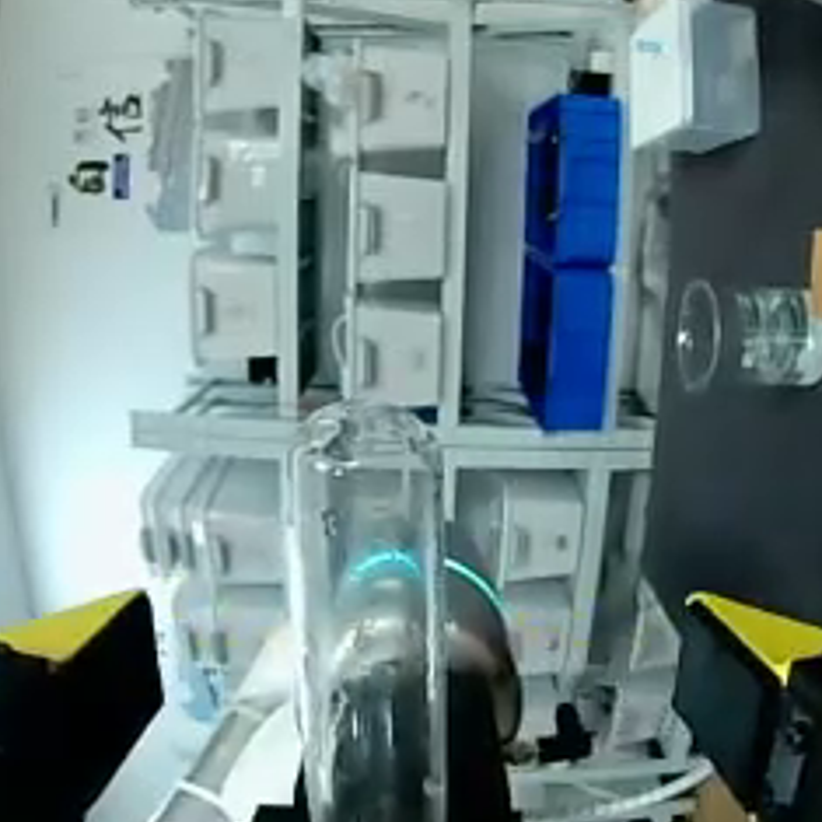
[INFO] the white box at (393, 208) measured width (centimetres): 21.8
